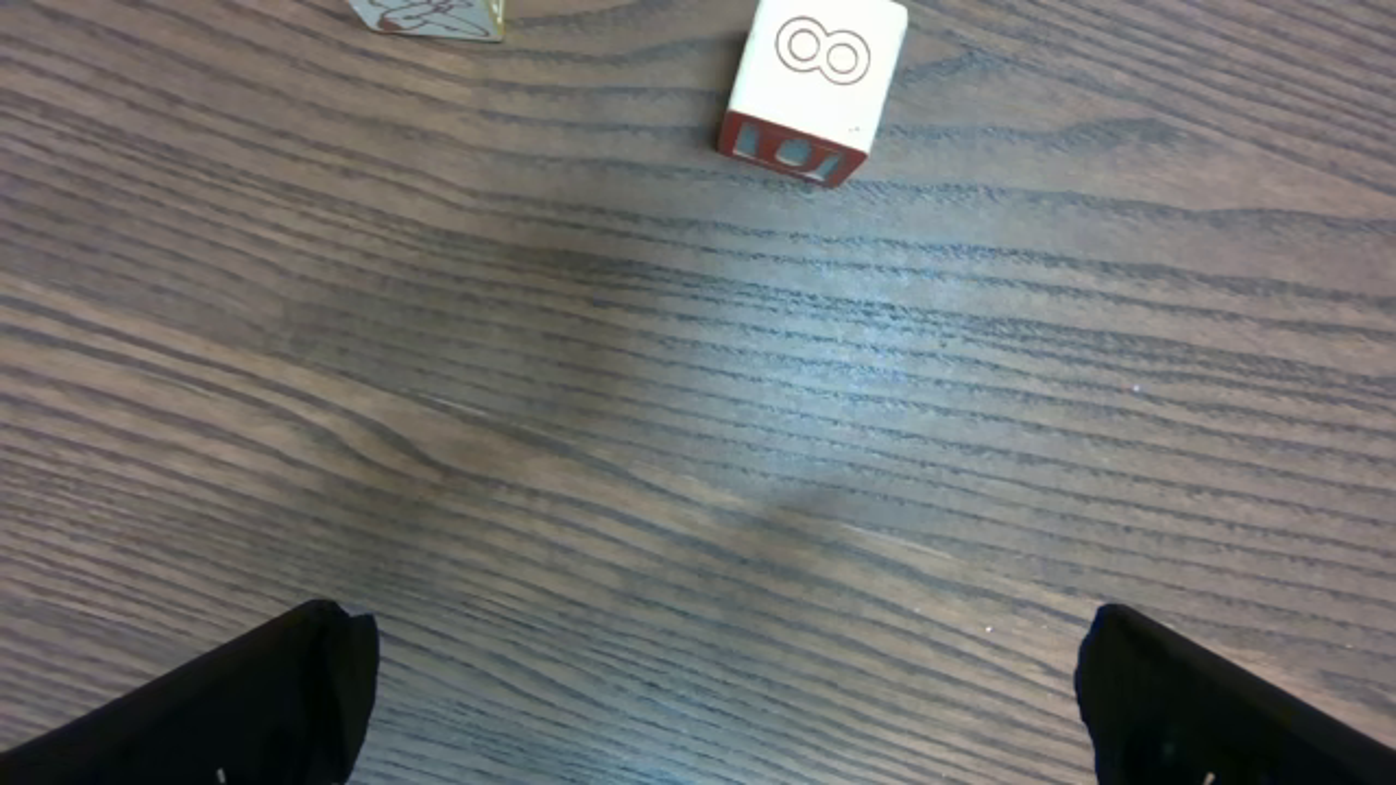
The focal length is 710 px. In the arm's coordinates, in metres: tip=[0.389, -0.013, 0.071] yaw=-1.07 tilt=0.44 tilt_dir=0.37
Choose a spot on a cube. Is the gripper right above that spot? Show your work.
Cube: at (821, 53)
Going straight down, the gripper lands at: (677, 528)
Gap right in the image ~ 0.026 m
Gap up in the image ~ 0.100 m
Image right, in the arm's axes = (cos(yaw), sin(yaw)) = (cos(-1.07), sin(-1.07)) = (0.480, -0.877)
Image up, in the arm's axes = (-sin(yaw), cos(yaw)) = (0.877, 0.480)
Move = gap right * image right + gap up * image up = 0.026 * (0.480, -0.877) + 0.100 * (0.877, 0.480) = (0.100, 0.025) m
Target = tip + move = (0.389, -0.013) + (0.100, 0.025) = (0.489, 0.012) m
Length of the move = sqrt(0.100**2 + 0.025**2) = 0.103 m
Lined up (within 0.02 m)? 0.103 >= 0.02, so no
